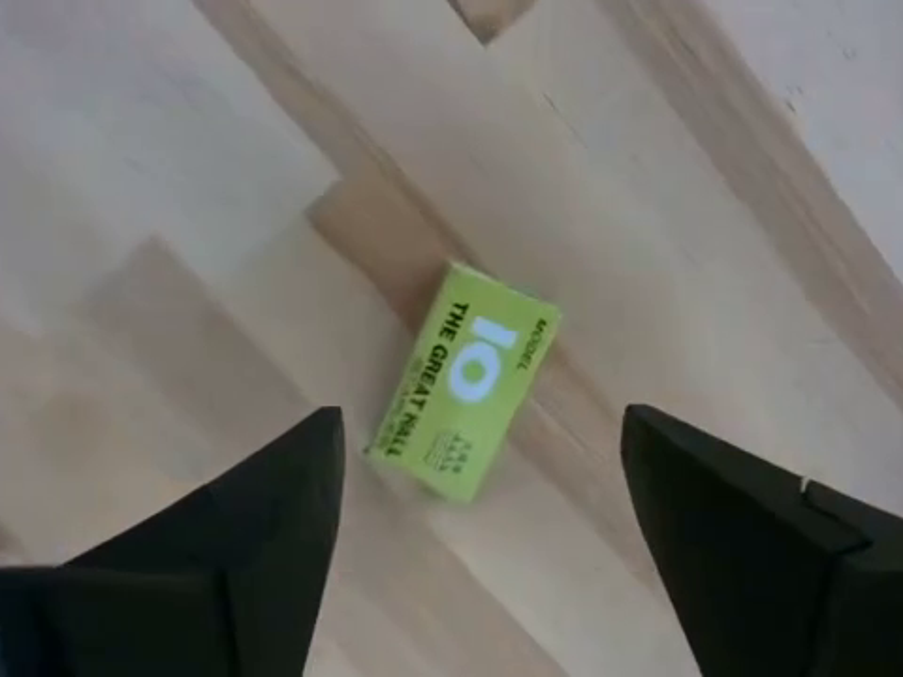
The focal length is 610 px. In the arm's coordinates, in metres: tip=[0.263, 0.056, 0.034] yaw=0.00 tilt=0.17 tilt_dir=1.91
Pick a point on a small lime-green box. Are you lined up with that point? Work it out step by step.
Small lime-green box: pixel (488, 331)
Going straight down, the gripper lands at: (494, 386)
Error right in the image ≈ -0.002 m
Error up in the image ≈ 0.013 m
Image right, in the arm's axes = (cos(yaw), sin(yaw)) = (cos(0.00), sin(0.00)) = (1.000, 0.000)
Image up, in the arm's axes = (-sin(yaw), cos(yaw)) = (0.000, 1.000)
Move = error right · image right + error up · image up = -0.002 · (1.000, 0.000) + 0.013 · (0.000, 1.000) = (-0.002, 0.013) m
Target = tip + move = (0.263, 0.056) + (-0.002, 0.013) = (0.261, 0.069) m
Length of the move = √((-0.002)² + 0.013²) = 0.013 m
Lined up (within 0.02 m)? 0.013 < 0.02, so yes
